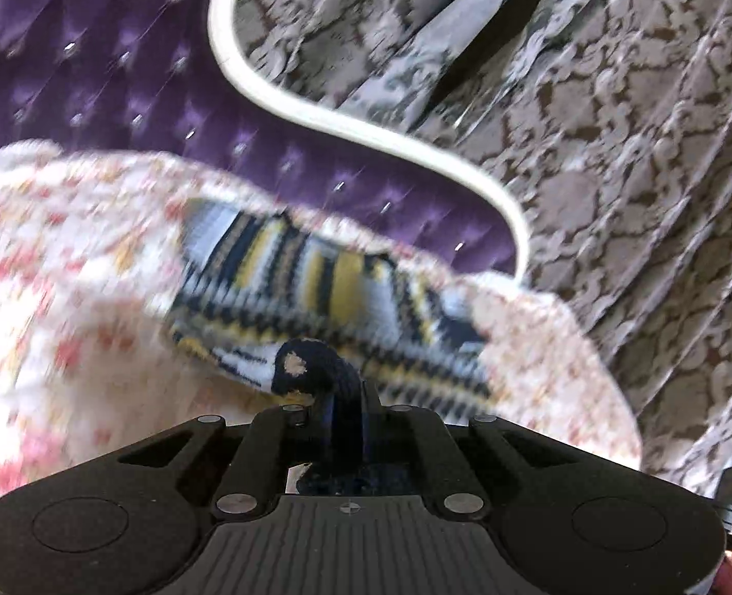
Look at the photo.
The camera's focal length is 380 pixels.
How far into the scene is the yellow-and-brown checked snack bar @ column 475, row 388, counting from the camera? can't see any yellow-and-brown checked snack bar
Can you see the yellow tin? no
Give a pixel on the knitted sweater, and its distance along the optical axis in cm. column 332, row 294, 42.3 centimetres
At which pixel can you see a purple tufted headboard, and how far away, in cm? column 147, row 87, 45.9 centimetres
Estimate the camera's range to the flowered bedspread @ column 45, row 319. 19.8 centimetres
